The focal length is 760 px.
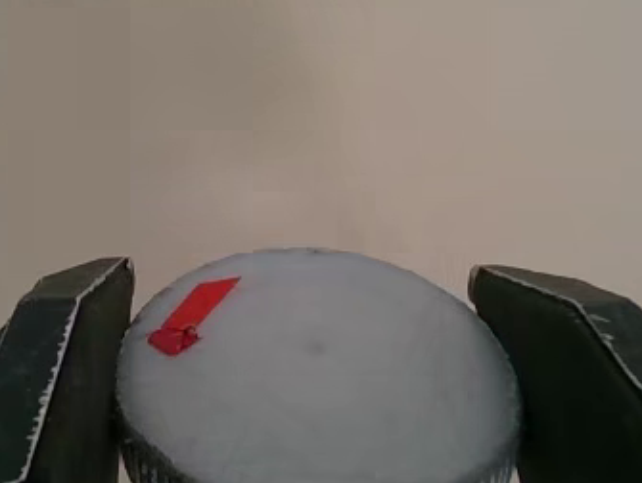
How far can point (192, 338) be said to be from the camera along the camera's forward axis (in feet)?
0.28

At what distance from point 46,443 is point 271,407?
2.5 cm

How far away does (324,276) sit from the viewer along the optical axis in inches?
3.80

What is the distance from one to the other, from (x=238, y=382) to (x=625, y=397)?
1.47 inches

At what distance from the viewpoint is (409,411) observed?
80 millimetres

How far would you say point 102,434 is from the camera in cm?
7.9

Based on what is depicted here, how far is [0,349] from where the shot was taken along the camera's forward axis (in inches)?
2.68

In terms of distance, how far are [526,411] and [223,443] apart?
3.5 centimetres

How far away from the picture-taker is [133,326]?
89mm

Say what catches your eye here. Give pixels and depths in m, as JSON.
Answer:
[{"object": "lid", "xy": [315, 405], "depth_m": 0.079}]

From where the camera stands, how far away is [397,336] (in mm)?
89

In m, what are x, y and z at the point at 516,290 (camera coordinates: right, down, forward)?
(0.022, 0.005, 0.091)

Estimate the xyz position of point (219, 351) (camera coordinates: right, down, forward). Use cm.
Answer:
(-1.1, 1.2, 8.5)

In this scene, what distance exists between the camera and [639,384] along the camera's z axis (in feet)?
0.23
